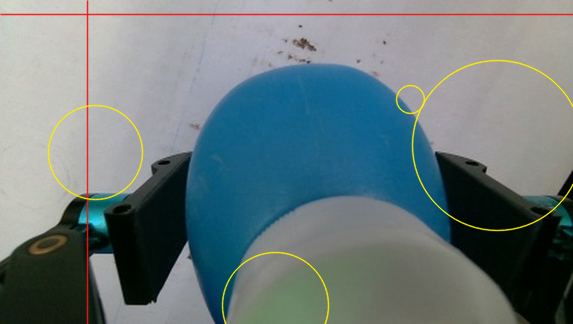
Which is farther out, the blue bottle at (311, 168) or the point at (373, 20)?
point at (373, 20)

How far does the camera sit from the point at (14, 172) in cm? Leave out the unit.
20.7

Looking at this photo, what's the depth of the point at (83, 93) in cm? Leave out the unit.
19.8

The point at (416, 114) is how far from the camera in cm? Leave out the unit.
21.6

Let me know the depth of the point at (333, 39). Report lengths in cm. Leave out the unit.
20.1

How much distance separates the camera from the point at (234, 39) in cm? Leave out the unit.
19.7

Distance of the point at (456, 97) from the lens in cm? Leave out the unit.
21.6

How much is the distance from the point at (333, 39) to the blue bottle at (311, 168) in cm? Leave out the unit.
15.7

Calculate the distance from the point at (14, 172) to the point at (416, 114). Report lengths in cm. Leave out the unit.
29.3

